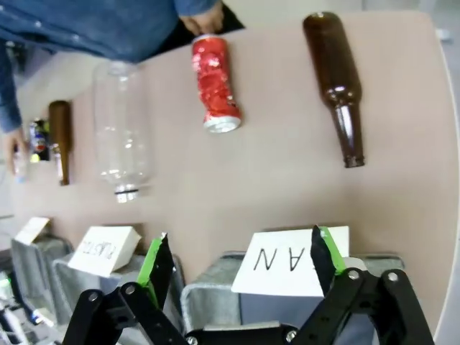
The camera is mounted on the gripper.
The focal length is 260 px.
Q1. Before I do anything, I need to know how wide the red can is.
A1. ~43 mm.

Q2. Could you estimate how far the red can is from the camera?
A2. ~330 mm.

